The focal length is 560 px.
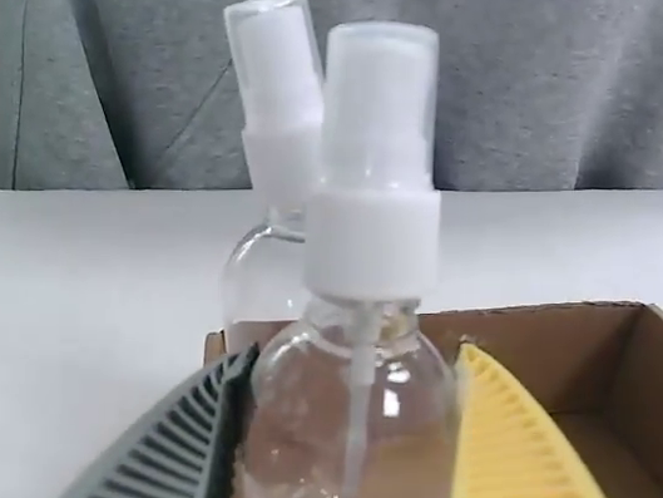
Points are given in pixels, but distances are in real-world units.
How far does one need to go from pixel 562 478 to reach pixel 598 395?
0.165 m

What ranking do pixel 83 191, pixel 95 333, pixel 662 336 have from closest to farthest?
1. pixel 662 336
2. pixel 95 333
3. pixel 83 191

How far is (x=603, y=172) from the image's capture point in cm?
42.3

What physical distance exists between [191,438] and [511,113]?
341 millimetres

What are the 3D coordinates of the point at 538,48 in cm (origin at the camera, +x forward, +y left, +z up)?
(35.3, -12.8, 12.4)

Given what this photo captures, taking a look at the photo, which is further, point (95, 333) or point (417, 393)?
point (95, 333)

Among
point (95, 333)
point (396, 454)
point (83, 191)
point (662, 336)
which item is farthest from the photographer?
point (83, 191)

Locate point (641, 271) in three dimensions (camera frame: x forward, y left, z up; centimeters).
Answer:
(33.0, -17.8, -1.3)

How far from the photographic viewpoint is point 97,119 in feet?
1.229

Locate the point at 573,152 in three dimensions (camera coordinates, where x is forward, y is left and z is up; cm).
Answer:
(40.7, -17.2, 6.9)

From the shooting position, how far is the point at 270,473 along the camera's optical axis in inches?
4.26

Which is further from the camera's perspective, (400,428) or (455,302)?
(455,302)

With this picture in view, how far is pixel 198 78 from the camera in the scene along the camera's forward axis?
359mm

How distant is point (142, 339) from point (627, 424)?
0.723 ft

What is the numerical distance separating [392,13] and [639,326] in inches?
8.69

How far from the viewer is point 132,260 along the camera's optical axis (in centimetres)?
34.3

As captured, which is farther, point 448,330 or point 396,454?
point 448,330

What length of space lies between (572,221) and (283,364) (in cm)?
32.3

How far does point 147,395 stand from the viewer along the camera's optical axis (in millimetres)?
255

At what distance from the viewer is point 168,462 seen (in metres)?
0.091

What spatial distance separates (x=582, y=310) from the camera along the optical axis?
0.707ft

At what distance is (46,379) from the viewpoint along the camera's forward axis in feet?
0.856

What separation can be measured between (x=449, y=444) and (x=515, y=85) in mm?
313
